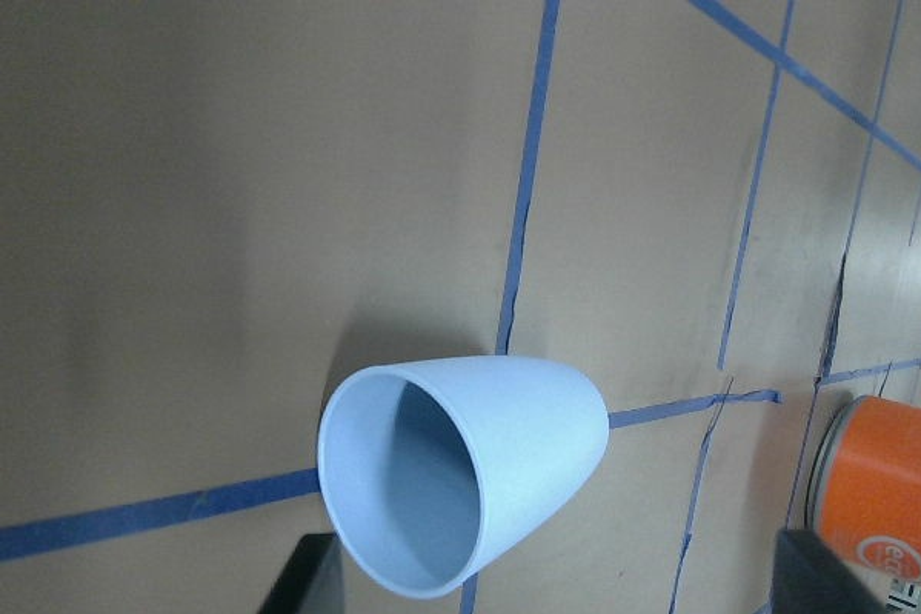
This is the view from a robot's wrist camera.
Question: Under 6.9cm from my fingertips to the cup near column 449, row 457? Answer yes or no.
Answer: no

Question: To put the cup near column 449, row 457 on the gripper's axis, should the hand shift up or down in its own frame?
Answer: down

